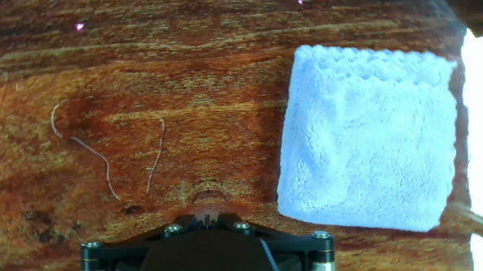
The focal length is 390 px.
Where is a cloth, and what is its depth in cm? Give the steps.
Position in the image: (367, 155)
Endpoints: (362, 226), (375, 51)
Size in the image = sqrt((375 - 362)^2 + (226 - 51)^2) = 175 px
Physical size: about 15.8 cm
Distance = focal length * physical size / size in the image = 390 * 15.8 / 175 = 35.2 cm
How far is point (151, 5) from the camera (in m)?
0.374
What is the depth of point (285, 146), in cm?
36.6
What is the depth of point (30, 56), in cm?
37.7
